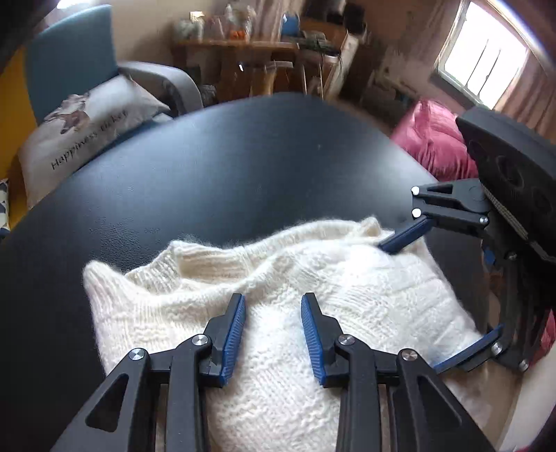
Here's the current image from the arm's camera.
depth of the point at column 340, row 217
approximately 9.3 inches

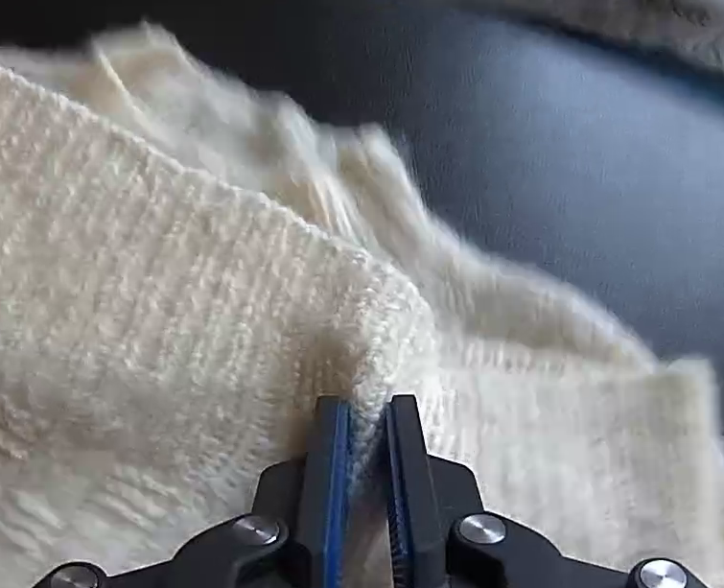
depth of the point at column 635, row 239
approximately 8.1 inches

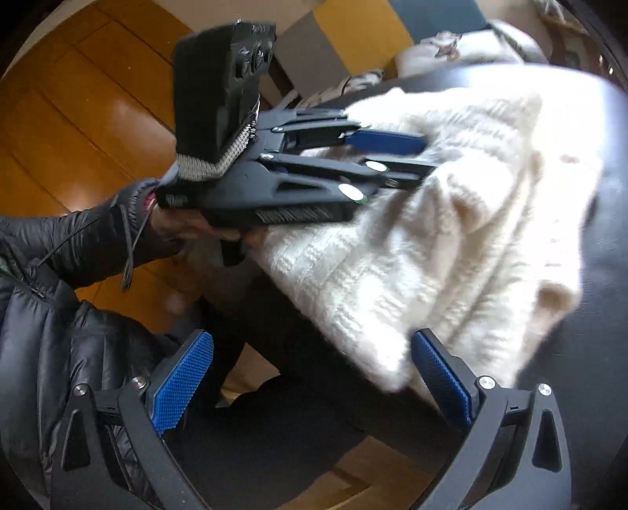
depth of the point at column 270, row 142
approximately 5.9 inches

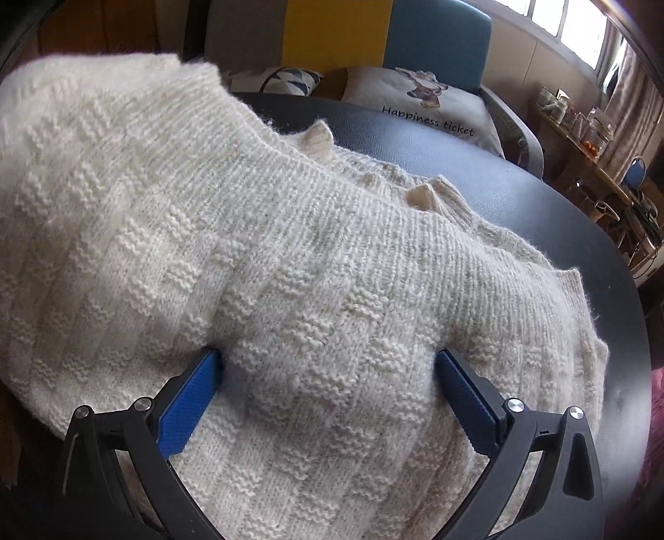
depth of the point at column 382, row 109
approximately 21.2 inches

